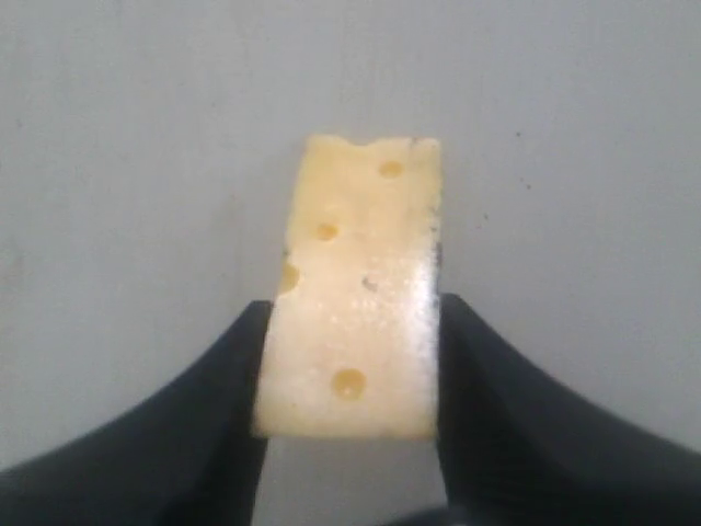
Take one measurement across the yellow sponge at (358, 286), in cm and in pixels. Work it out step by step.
Actual size ~ 3.2 cm
Opposite edges: (280, 285), (435, 288)
Size in pixels = sqrt((435 - 280)**2 + (288 - 285)**2) = 155 px
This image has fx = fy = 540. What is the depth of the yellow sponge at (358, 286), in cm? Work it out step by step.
Depth = focal length * actual size / size in pixels = 540 * 3.2 / 155 = 11.1 cm
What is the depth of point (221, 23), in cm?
14.1
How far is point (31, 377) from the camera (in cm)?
14.5
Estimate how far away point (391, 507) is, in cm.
14.1
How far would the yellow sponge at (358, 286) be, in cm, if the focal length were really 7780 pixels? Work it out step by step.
Depth = focal length * actual size / size in pixels = 7780 * 3.2 / 155 = 160.6 cm
